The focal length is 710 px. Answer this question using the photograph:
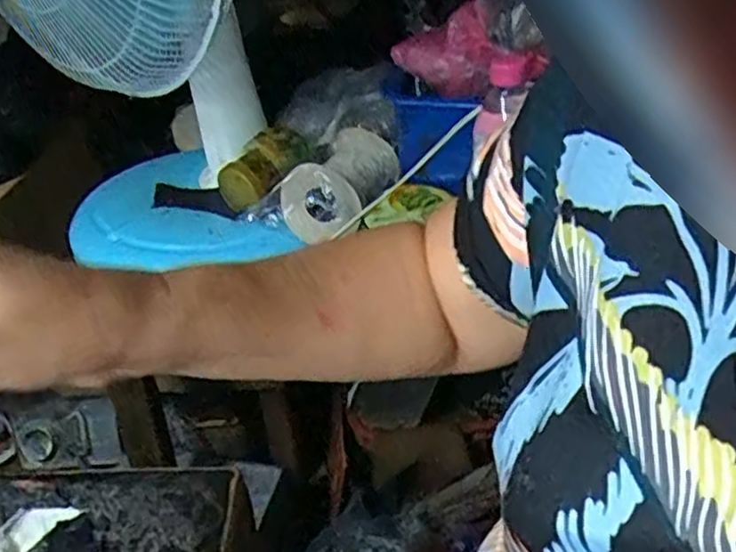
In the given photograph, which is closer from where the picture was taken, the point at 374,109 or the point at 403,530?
the point at 374,109

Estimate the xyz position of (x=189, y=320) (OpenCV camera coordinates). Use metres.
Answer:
(-0.074, 0.018, 0.294)

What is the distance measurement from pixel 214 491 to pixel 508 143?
244 mm

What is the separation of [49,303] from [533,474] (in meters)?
0.186

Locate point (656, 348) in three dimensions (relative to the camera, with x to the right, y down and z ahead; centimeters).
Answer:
(9.2, 2.3, 22.6)

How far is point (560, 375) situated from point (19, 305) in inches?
7.67

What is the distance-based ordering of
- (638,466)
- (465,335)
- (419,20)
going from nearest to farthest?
(638,466)
(465,335)
(419,20)

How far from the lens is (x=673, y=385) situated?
0.722 feet

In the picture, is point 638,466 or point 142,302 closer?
point 638,466

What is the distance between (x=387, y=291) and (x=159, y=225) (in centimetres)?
42.2

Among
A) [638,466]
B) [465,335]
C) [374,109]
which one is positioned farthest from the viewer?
[374,109]

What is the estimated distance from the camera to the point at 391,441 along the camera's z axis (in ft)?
3.335

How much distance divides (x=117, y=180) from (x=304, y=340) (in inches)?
21.82

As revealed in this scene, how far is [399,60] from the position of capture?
2.456ft

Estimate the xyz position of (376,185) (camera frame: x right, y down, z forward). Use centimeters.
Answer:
(0.9, -9.3, 72.9)

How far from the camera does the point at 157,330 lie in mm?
282

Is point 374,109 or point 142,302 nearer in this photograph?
point 142,302

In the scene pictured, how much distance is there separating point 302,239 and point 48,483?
0.368 meters

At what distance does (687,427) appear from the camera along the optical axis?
215mm

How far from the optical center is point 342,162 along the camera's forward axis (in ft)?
2.383

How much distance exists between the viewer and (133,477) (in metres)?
0.405

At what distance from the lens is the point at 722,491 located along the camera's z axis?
0.202 m

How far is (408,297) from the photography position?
38.0 cm
